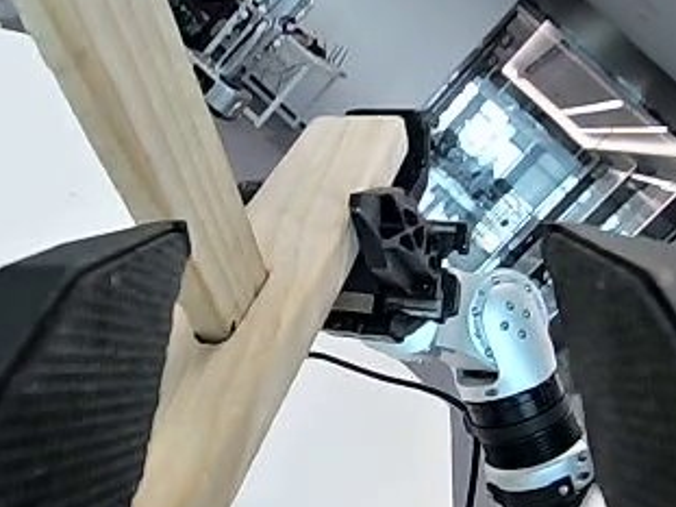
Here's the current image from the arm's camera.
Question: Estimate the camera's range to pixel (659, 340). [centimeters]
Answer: ~6 centimeters

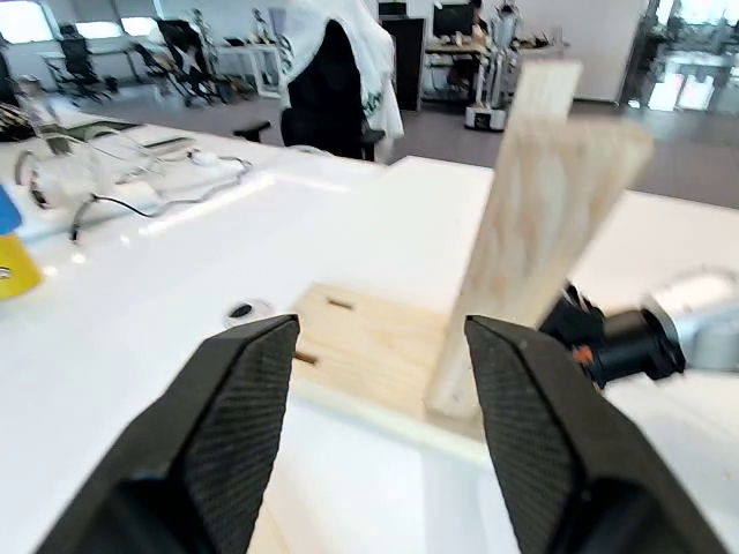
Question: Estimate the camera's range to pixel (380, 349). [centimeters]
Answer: ~33 centimeters

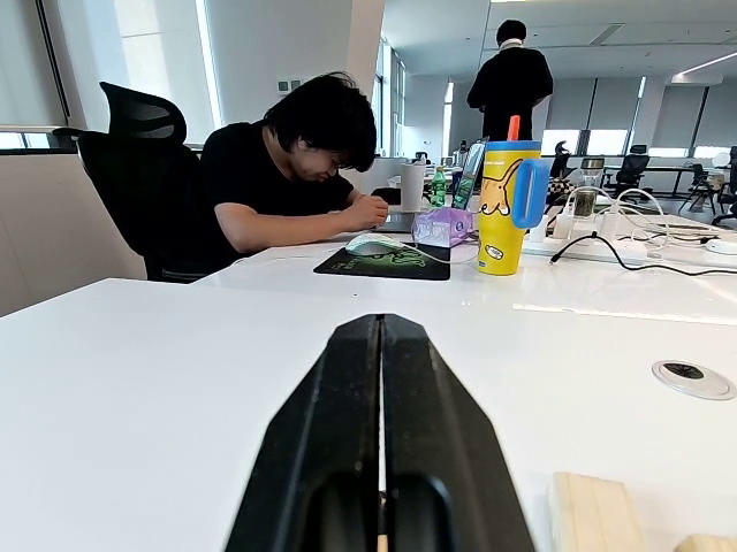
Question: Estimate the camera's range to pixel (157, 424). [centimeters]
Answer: ~26 centimeters

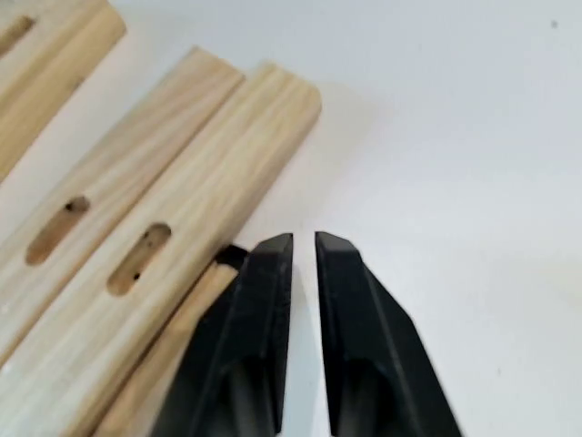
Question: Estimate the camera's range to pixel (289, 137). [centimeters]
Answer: ~12 centimeters

